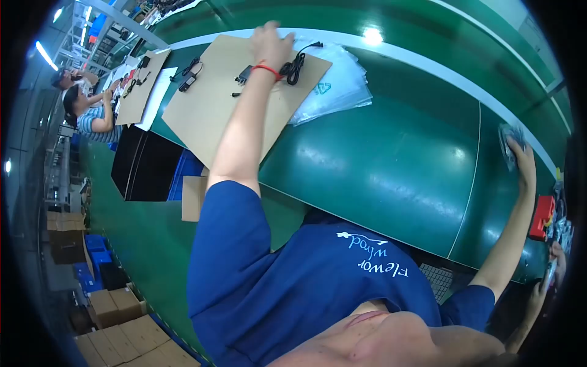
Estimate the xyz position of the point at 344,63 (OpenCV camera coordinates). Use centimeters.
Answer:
(12.2, -27.4, 37.5)

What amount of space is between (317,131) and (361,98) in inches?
4.92

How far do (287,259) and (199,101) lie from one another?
0.546 m

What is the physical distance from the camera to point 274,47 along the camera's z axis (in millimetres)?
282

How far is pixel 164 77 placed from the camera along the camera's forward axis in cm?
59.6

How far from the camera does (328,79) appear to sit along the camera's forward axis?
38.1cm

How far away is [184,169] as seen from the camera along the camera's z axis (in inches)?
45.35

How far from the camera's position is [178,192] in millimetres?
1153

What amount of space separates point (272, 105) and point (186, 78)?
38.1 centimetres

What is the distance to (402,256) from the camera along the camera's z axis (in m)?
0.253

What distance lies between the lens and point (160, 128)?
22.35 inches

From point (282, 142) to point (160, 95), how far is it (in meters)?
0.633

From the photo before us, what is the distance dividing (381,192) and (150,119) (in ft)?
2.813

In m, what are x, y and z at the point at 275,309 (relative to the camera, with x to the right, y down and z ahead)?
(-0.017, 0.126, 0.148)

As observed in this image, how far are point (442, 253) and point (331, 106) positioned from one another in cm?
40.6

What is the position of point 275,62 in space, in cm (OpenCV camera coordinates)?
(-3.1, -20.5, 28.7)

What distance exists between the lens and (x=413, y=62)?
33.2 centimetres

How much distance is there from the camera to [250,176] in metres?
0.303
